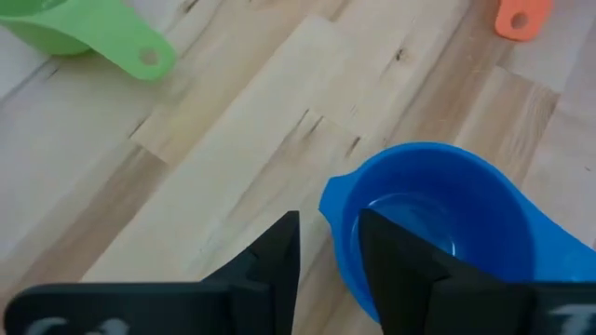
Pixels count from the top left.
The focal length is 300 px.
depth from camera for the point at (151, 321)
3.7 centimetres
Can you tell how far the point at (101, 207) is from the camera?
17.5 centimetres
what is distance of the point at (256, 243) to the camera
7.8 centimetres
